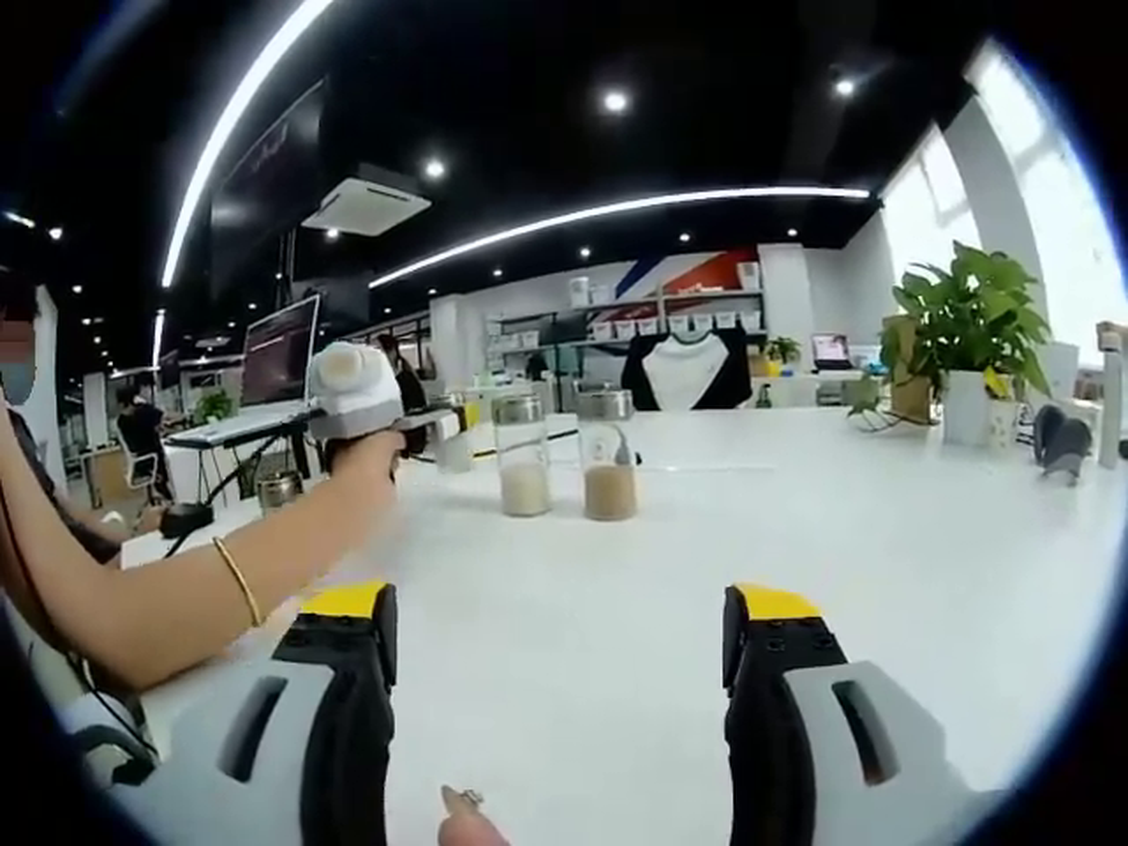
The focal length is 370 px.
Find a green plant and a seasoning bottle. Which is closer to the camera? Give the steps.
Green plant: pixel (781, 348), depth: about 270.4 cm
Seasoning bottle: pixel (605, 413), depth: about 33.6 cm
Compare the depths: 33.6 < 270.4
Answer: seasoning bottle
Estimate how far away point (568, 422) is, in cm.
103.0
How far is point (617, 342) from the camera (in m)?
5.177
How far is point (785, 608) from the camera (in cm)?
8.2
